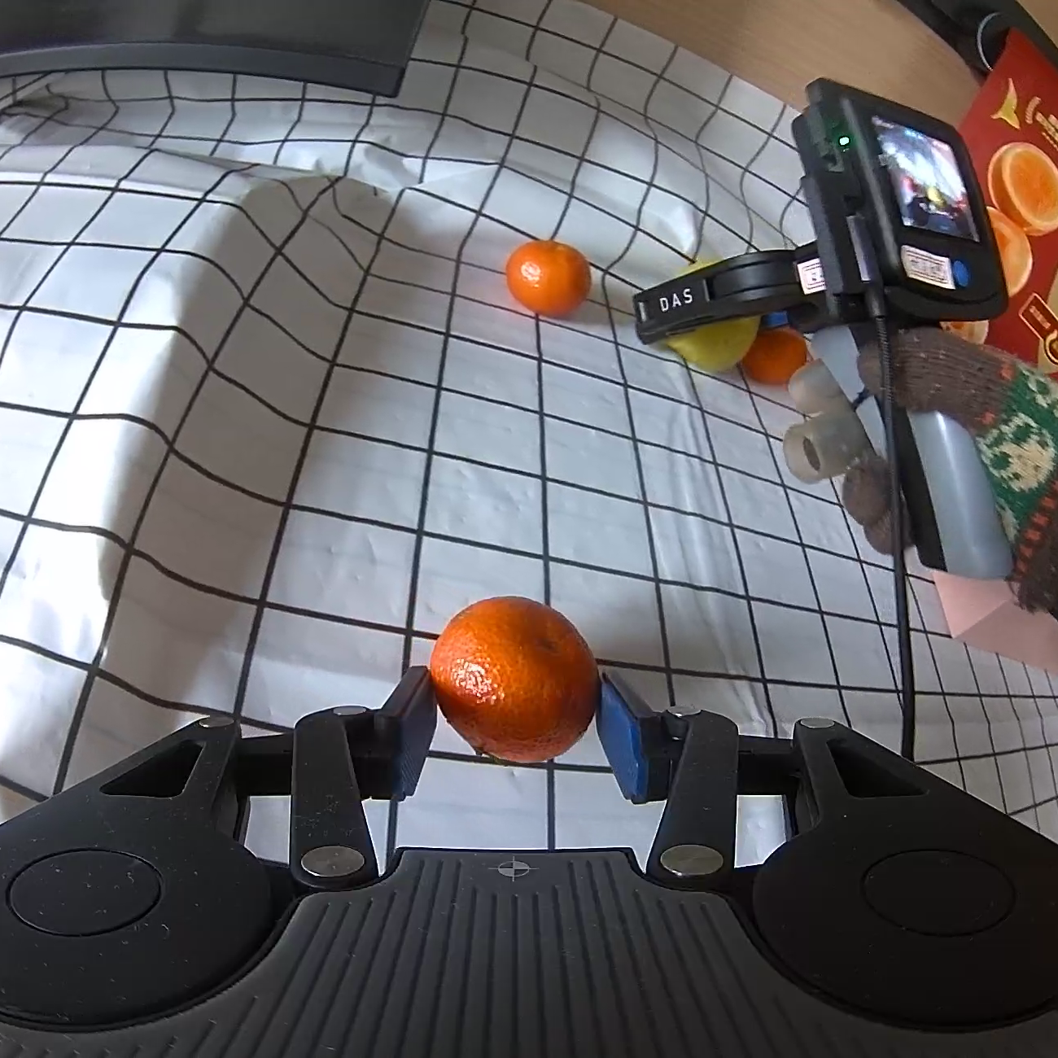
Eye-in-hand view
**Question:** Q: distance between the grid cloth seen at 213,405 and the orange seen at 516,677? No need to be exact.
**Answer:** 6 inches

**Question:** Before the grasp: does the orange seen at 516,677 fit within a 2.1 inches grip aperture? Reply YES or NO.
**Answer:** YES

**Question:** camera to the grid cloth distance pls
No need to be exact.
**Answer:** 8 inches

